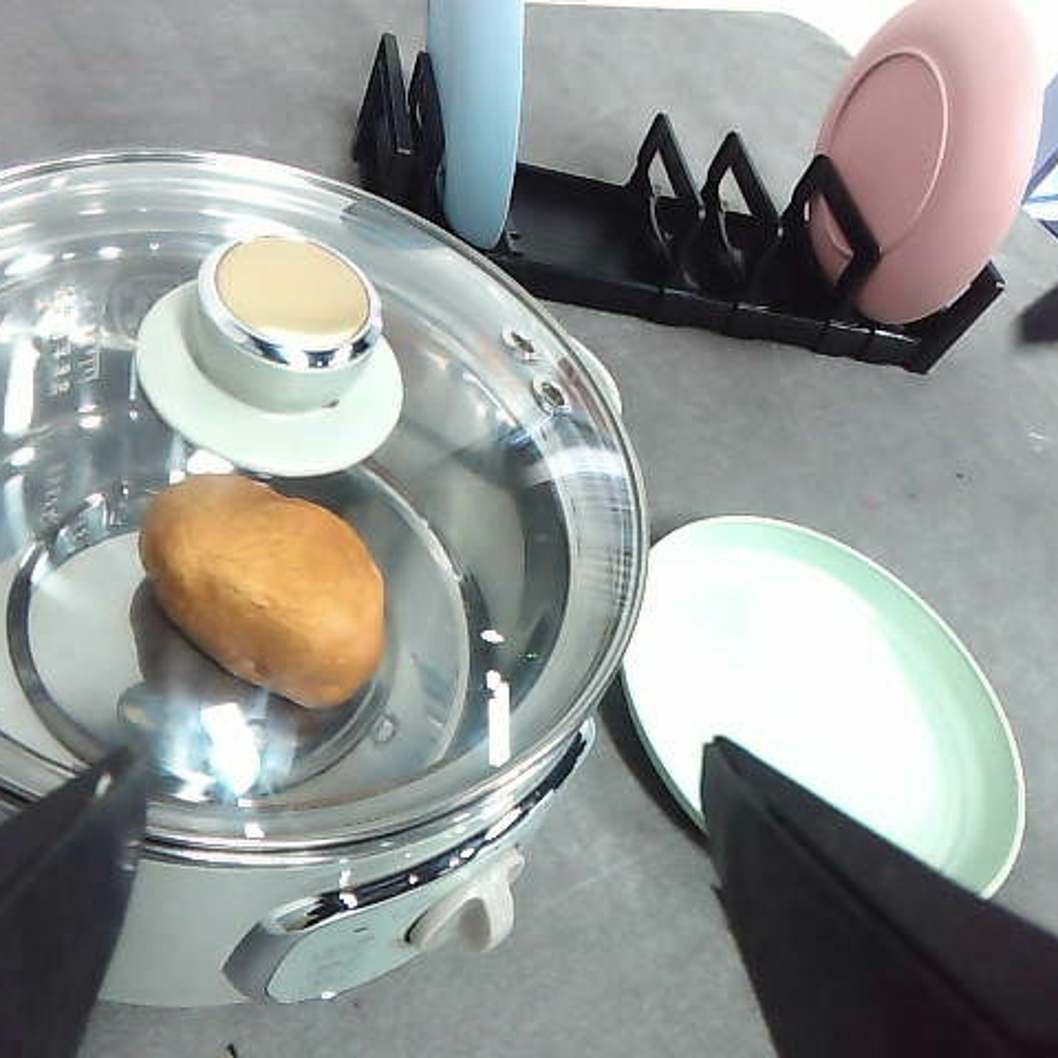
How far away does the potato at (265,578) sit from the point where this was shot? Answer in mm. About 312 mm
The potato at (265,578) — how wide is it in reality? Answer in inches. About 2.4 in
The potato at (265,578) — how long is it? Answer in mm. About 88 mm
